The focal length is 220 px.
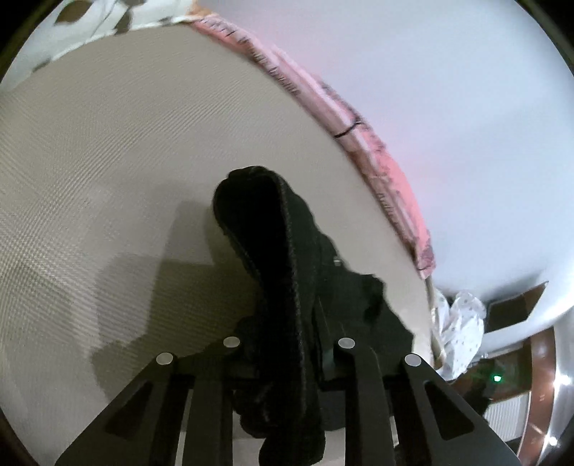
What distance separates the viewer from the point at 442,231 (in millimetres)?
790

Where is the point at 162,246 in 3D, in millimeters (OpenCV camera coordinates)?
(-90, 3, 140)

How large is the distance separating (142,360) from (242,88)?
343 mm

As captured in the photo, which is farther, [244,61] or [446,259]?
[446,259]

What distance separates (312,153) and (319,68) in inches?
12.67

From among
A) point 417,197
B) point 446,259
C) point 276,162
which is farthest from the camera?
point 446,259

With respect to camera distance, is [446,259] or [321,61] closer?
[321,61]

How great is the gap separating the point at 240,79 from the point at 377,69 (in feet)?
1.267

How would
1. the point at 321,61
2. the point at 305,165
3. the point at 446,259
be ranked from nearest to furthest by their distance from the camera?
1. the point at 305,165
2. the point at 321,61
3. the point at 446,259

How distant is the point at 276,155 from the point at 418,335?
656mm

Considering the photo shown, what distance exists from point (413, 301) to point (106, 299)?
0.712 meters

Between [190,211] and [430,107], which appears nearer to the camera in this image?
[190,211]

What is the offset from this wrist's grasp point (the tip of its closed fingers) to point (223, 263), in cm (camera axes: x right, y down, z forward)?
(-5.3, -1.8, 4.4)

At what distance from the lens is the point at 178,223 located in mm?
153

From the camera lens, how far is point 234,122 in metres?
0.230

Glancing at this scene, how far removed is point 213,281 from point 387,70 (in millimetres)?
619

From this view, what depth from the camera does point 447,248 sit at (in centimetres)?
85.9

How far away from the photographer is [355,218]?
390 mm

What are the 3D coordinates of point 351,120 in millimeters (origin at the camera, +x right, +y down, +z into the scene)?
(129, -249, 389)

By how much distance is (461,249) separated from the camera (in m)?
0.840

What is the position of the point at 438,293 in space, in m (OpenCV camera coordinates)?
(0.842, 0.284, 1.012)

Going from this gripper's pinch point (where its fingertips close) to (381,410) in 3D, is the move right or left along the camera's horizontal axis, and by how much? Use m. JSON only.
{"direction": "right", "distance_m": 0.025}

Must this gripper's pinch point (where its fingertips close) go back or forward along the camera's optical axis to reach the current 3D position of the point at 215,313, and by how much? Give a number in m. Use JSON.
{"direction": "forward", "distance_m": 0.025}

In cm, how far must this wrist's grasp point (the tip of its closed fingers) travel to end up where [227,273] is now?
6.7

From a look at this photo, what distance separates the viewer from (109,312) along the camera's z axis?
9.7cm

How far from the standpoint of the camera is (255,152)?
0.241m

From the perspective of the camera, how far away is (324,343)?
0.248ft
